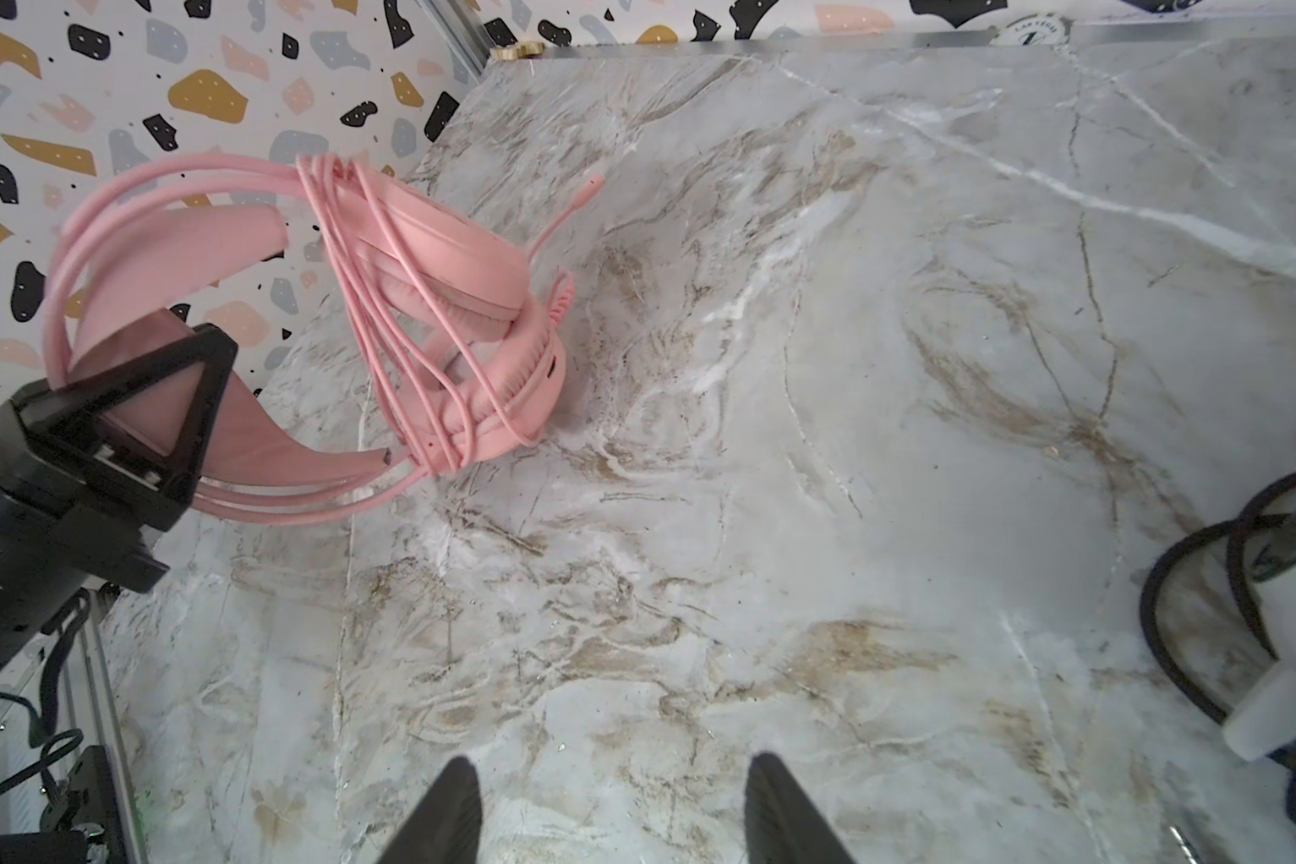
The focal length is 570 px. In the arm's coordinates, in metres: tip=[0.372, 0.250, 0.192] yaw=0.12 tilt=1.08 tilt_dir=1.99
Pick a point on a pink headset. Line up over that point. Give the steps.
Pink headset: pixel (469, 399)
Going straight down, the gripper lands at: (813, 805)
Error right in the picture ≈ -0.123 m
Error up in the picture ≈ 0.169 m
Picture right, in the arm's axes = (cos(yaw), sin(yaw)) = (cos(0.12), sin(0.12)) = (0.993, 0.120)
Picture up, in the arm's axes = (-sin(yaw), cos(yaw)) = (-0.120, 0.993)
Move = error right · picture right + error up · picture up = -0.123 · (0.993, 0.120) + 0.169 · (-0.120, 0.993) = (-0.142, 0.153) m
Goal = tip + move = (0.372, 0.250) + (-0.142, 0.153) = (0.230, 0.403) m
Distance to move = √((-0.142)² + 0.153²) = 0.209 m
Lined up before the move (within 0.02 m)? 0.209 ≥ 0.02, so no
